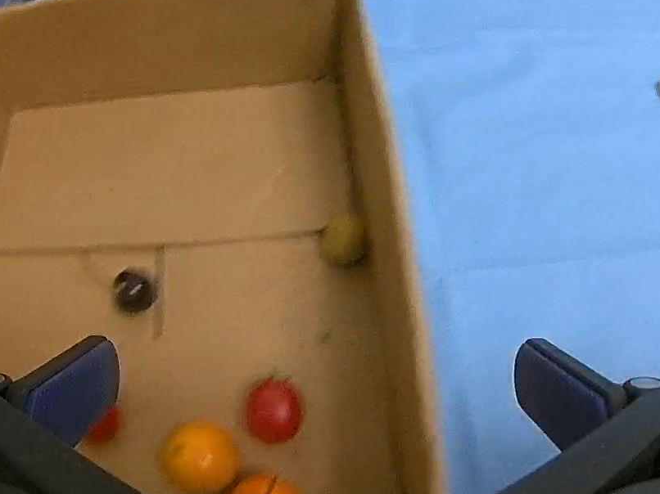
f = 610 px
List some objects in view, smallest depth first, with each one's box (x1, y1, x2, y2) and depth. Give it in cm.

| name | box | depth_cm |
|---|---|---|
| red fruit | [245, 377, 304, 444] | 29.7 |
| dark purple fruit | [112, 267, 156, 314] | 34.9 |
| small green fruit | [319, 213, 367, 267] | 35.8 |

